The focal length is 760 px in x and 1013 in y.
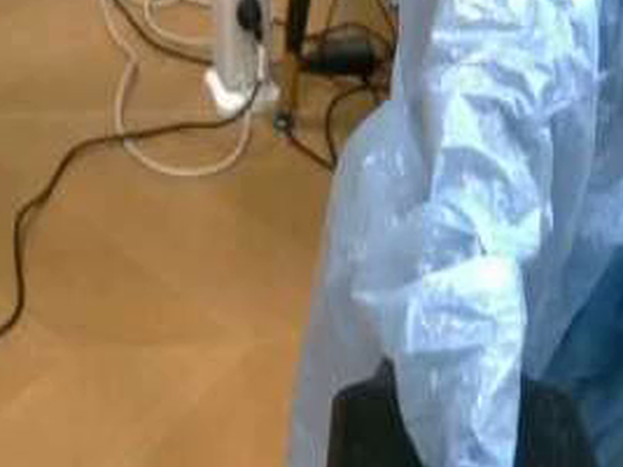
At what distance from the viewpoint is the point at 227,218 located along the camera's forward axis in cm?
102.0

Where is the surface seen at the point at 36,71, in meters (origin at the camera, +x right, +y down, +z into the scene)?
(-0.413, -0.180, 1.228)

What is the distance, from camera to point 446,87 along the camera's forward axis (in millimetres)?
115

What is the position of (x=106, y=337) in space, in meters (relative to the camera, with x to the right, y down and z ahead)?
(-0.226, 0.089, 0.868)

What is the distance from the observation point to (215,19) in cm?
116.8

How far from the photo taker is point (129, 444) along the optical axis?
771mm

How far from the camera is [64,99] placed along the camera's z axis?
1.18 m

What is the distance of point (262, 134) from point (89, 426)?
18.69 inches

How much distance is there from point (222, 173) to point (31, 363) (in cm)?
34.6

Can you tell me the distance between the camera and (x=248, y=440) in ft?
2.57

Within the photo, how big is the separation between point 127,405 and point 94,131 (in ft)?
1.38

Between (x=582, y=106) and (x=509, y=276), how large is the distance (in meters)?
0.03

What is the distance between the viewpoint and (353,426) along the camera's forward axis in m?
0.11

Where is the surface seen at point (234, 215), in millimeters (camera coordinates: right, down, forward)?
(-97, -15, 1025)

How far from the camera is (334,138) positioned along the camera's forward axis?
1.16 m

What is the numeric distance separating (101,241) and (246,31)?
1.048 ft

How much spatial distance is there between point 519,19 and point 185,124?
1064 millimetres

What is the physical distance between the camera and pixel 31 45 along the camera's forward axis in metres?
1.28
